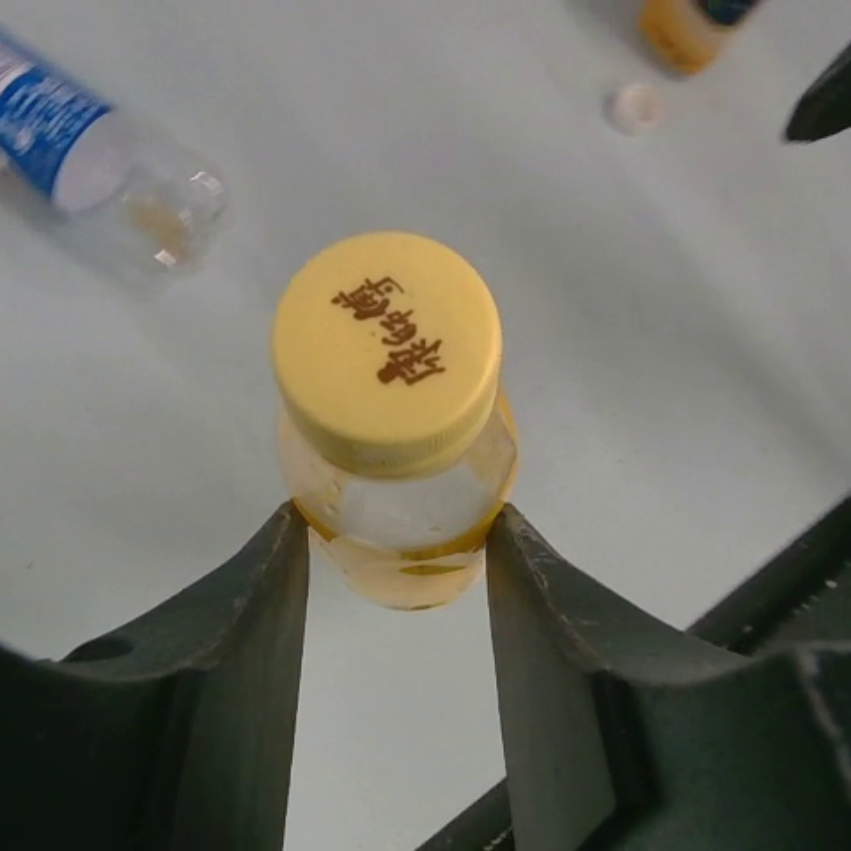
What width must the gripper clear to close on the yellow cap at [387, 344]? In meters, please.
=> 0.03 m
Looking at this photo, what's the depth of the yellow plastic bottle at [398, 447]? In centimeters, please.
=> 9 cm
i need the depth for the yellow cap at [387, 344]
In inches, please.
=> 3 in
